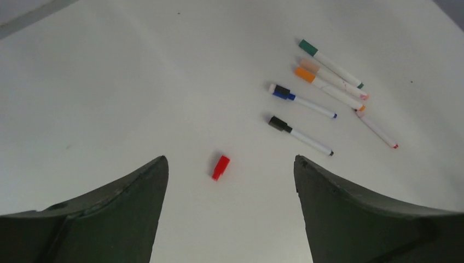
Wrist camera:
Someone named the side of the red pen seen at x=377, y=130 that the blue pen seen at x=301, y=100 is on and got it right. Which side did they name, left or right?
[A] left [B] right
A
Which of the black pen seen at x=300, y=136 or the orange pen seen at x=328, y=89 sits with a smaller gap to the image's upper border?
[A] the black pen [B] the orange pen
B
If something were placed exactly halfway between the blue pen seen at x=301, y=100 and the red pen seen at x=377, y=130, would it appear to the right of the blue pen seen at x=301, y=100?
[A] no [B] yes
B
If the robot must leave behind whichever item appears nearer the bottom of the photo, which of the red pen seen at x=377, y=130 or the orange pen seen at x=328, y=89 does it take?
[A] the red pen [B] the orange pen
B
